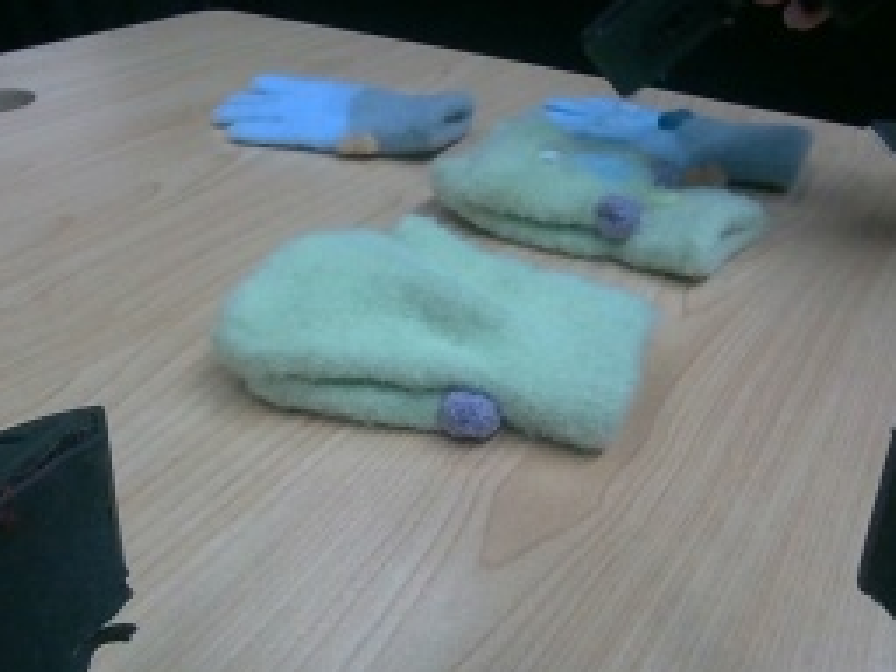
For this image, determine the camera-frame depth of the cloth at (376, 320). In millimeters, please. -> Close to 201 millimeters.
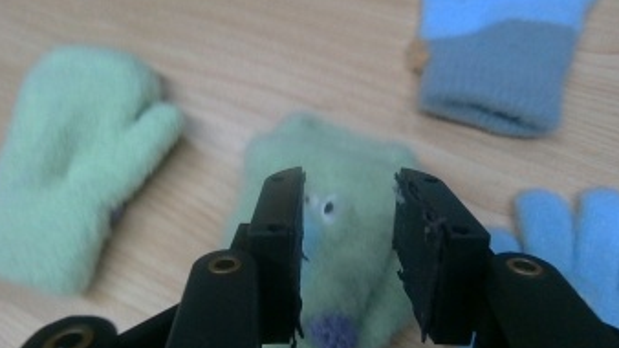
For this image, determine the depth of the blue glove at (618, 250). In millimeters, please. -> Close to 142 millimeters.
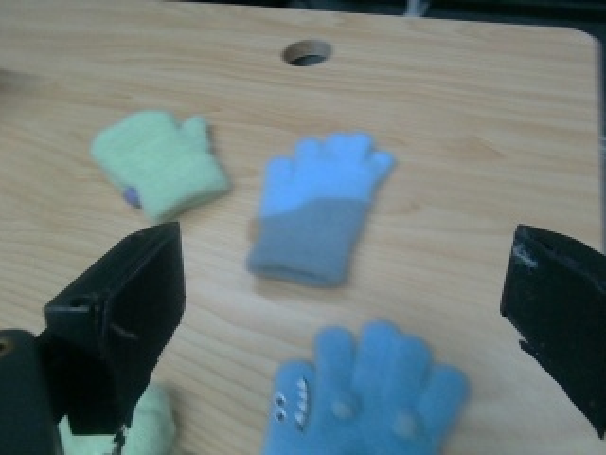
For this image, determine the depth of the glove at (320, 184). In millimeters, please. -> Close to 278 millimeters.
